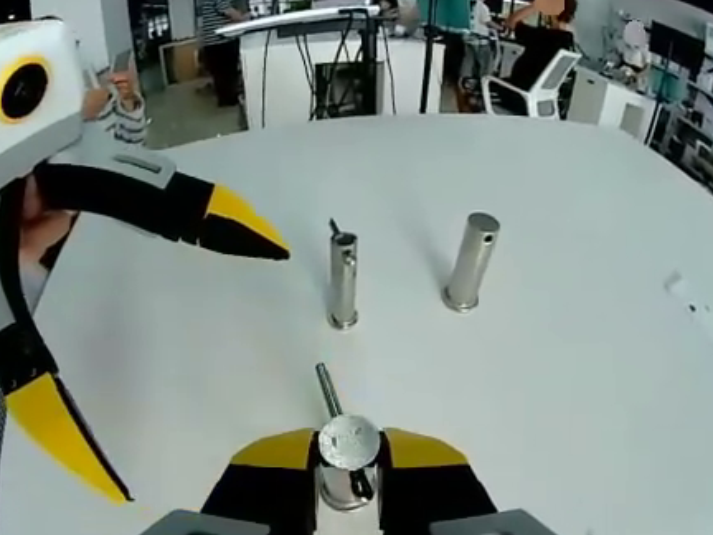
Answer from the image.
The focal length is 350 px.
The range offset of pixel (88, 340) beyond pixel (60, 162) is 0.078 metres.
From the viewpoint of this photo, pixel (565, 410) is 0.166 metres away.
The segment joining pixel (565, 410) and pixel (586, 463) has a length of 0.036 metres.
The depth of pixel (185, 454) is 0.142 metres.
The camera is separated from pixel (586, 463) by 0.139 metres.
